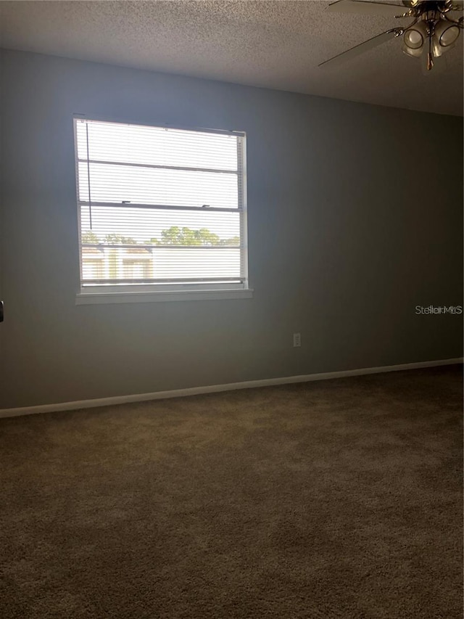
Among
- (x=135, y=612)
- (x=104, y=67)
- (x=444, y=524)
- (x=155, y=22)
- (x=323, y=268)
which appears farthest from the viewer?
(x=323, y=268)

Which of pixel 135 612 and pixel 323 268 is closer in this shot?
pixel 135 612

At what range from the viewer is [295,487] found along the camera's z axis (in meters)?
2.07

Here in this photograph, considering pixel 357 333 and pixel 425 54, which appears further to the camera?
pixel 357 333

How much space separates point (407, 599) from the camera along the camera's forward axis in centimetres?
137

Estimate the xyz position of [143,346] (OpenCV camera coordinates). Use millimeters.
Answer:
(-693, 289, 3461)

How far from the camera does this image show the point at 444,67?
212 cm

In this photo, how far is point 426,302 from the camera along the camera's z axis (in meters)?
4.53

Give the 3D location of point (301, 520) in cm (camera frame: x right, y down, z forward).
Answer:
(28, 86, 180)

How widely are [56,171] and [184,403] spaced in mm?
1918

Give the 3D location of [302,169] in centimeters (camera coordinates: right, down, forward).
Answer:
(62, -123, 388)

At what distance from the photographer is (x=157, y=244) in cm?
350

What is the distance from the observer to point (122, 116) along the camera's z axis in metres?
3.28

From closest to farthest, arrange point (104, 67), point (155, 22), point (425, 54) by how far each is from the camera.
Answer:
1. point (425, 54)
2. point (155, 22)
3. point (104, 67)

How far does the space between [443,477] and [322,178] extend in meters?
2.70

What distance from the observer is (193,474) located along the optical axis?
2.21 metres

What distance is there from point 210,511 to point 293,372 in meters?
2.22

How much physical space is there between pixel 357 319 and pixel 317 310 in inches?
17.5

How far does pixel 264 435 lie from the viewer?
2.71m

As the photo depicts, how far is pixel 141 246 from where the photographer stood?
3443 millimetres

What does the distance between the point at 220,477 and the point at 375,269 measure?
278cm

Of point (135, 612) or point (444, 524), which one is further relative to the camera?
point (444, 524)

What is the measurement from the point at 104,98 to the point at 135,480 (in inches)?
104
